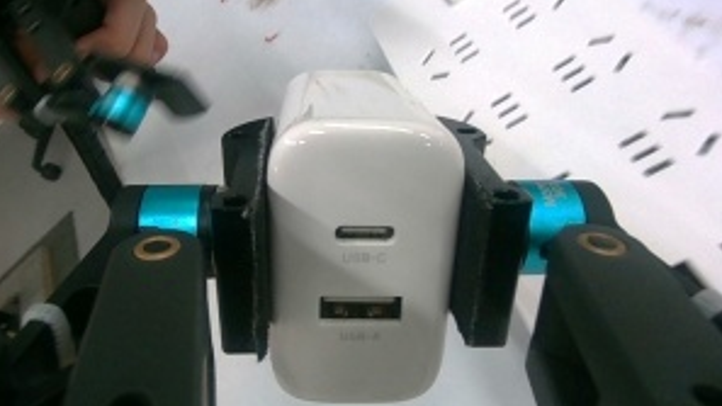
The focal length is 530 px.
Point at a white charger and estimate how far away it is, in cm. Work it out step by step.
Location: (365, 164)
Endpoints: (271, 237), (455, 237)
Apparent size = 455 - 271 = 184 px
True size ≈ 3.3 cm
Depth = focal length · true size / apparent size = 530 · 3.3 / 184 = 9.5 cm
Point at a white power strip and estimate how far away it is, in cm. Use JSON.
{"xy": [526, 52], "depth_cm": 20.5}
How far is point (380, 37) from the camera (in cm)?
25.8
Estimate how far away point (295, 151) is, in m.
0.088
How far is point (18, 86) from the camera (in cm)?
18.6
